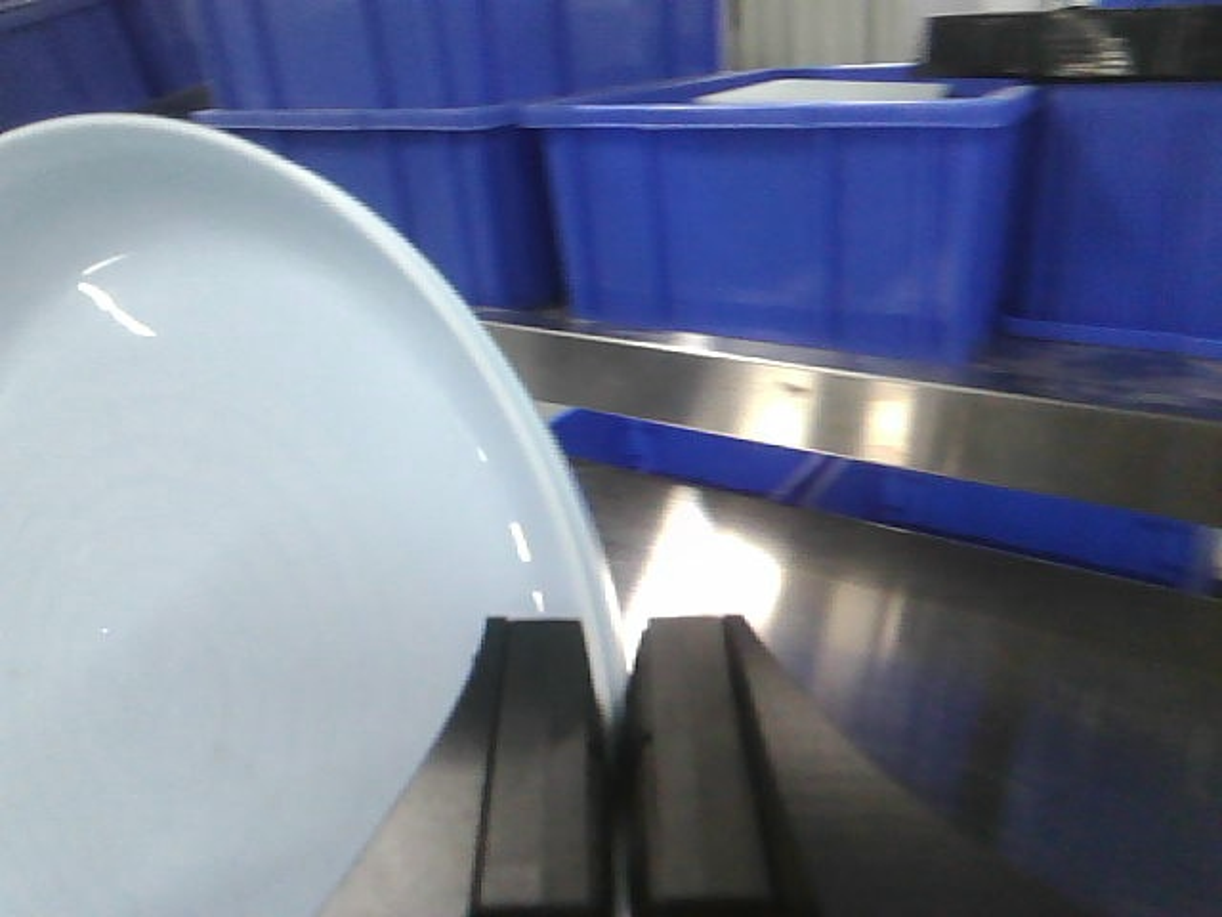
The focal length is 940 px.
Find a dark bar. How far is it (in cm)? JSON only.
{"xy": [545, 864], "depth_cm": 7.8}
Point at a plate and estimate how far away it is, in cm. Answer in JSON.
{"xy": [281, 476], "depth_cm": 17.9}
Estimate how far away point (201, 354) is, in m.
0.18
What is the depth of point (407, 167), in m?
0.79
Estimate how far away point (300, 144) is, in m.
0.83
